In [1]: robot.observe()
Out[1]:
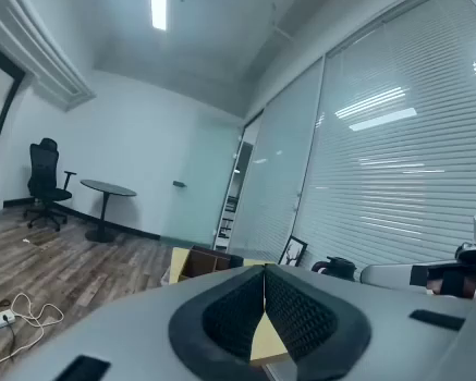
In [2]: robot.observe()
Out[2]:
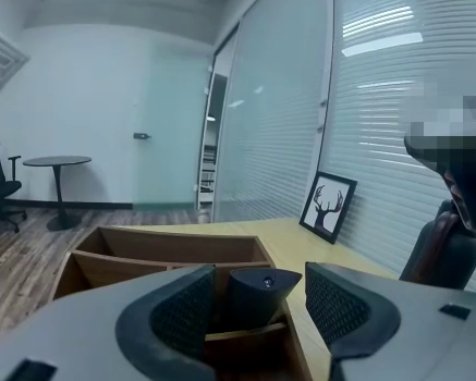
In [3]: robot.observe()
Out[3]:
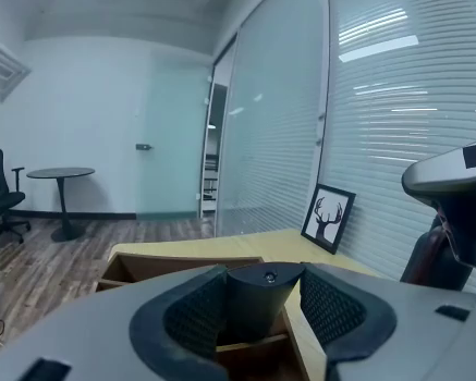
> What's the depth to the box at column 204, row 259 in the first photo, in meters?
0.6 m
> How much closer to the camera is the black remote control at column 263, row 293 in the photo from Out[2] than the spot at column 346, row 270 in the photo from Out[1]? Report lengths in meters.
0.4 m
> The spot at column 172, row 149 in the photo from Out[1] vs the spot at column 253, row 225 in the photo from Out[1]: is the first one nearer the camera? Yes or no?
No
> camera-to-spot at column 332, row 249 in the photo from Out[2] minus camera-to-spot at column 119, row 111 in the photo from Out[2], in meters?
-1.4 m
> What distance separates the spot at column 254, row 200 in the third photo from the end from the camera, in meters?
1.6 m
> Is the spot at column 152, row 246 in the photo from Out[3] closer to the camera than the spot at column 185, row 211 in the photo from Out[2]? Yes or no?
Yes
